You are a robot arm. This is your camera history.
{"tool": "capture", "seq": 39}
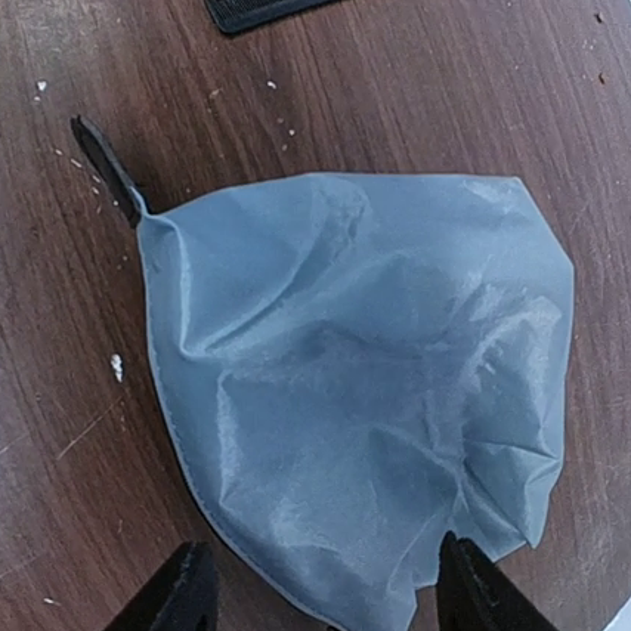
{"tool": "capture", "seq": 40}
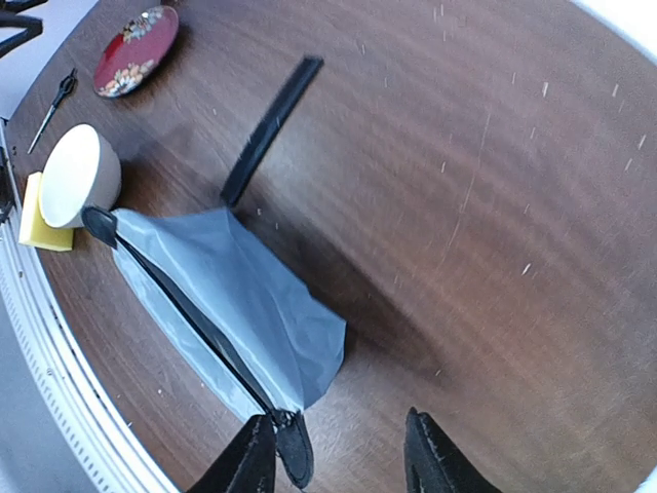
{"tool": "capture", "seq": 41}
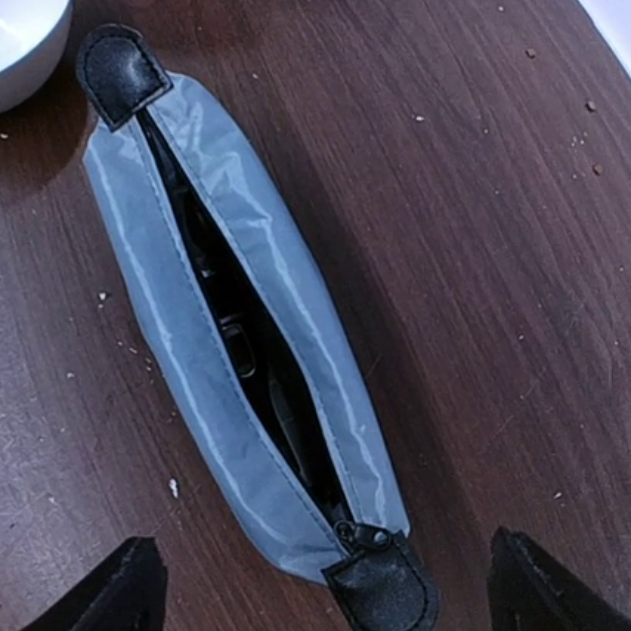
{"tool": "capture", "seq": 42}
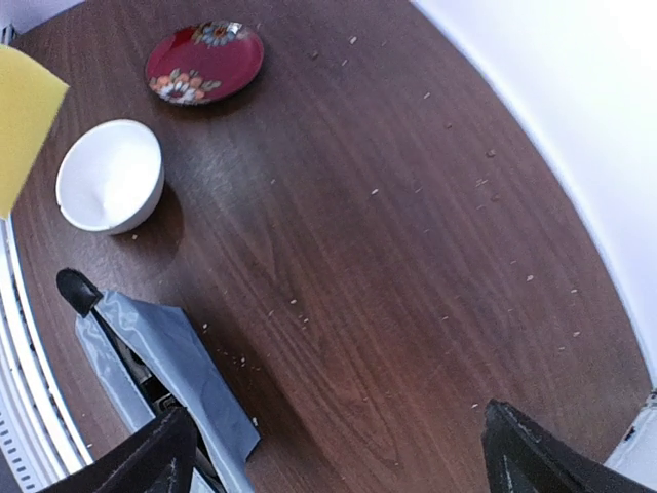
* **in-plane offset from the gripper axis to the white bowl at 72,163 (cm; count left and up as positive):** 26.8, 5.0
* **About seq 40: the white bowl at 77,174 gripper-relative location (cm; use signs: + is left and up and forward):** 28.3, 3.4, 24.6
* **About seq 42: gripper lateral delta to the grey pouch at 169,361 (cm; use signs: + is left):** 11.8
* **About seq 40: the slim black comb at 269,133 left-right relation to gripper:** left
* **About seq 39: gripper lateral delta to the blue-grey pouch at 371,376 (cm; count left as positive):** -1.2
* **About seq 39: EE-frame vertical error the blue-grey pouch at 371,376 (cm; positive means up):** 1.6
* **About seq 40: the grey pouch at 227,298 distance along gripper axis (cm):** 10.3
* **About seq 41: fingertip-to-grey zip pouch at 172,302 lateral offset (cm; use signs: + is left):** 5.3
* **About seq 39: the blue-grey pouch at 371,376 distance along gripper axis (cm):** 4.9
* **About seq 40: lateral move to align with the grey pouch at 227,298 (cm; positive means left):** 6.4
